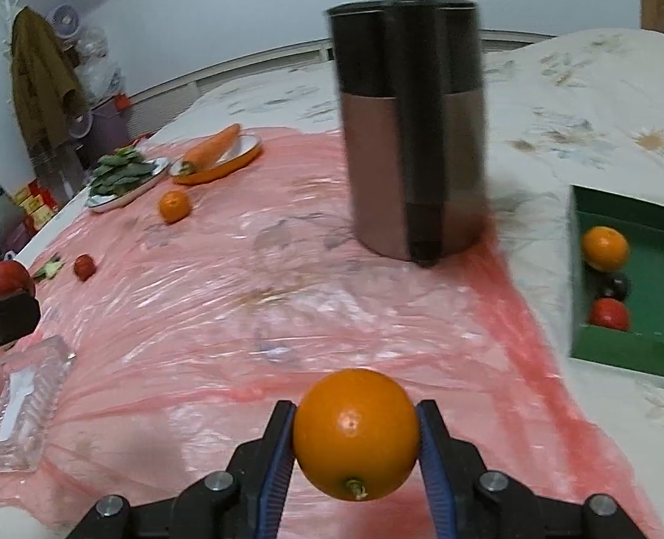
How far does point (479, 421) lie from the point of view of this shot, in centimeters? 18.2 centimeters
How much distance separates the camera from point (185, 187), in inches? 22.9 inches
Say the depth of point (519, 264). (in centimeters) 30.2 centimeters
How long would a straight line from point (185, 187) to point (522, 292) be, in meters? 0.524 meters
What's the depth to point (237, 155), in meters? 0.621 meters
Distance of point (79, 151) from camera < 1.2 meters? no
